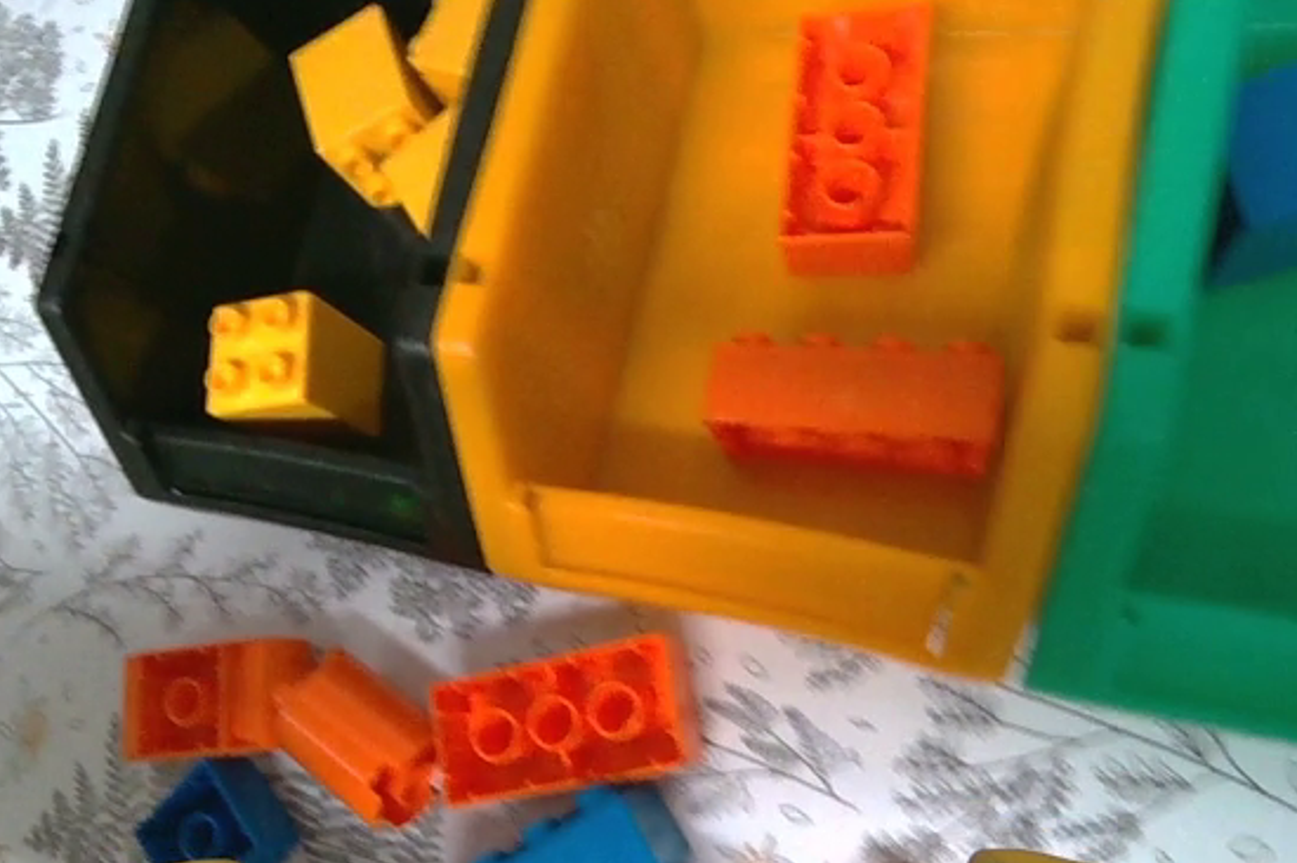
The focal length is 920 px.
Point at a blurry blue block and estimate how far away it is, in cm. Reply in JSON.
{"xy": [1279, 175], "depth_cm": 18.1}
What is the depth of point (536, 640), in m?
0.254
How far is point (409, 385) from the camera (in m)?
0.198
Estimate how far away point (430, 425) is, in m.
0.202
